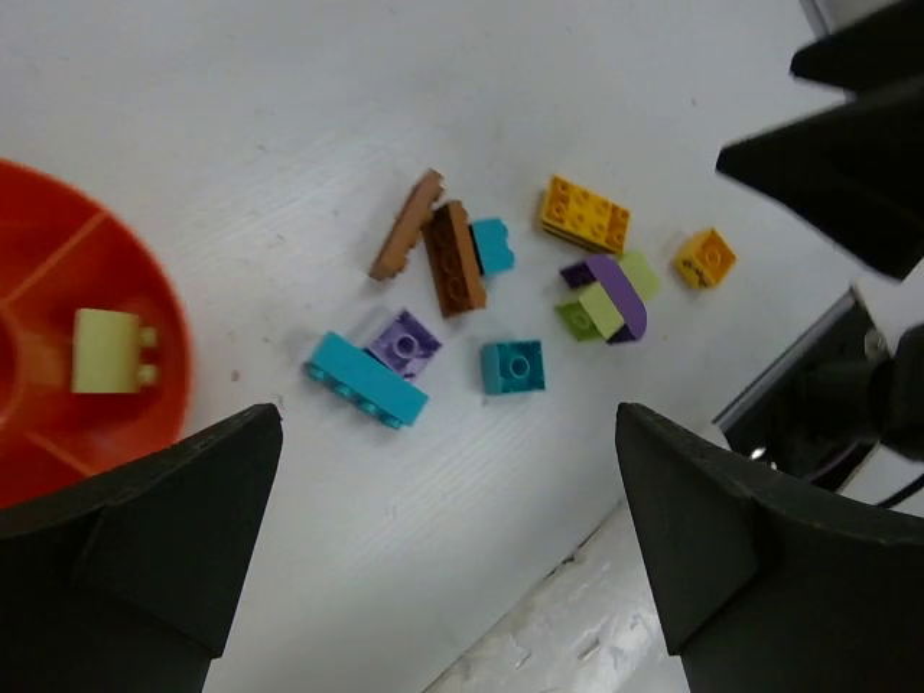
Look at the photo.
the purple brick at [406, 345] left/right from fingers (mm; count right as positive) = -27
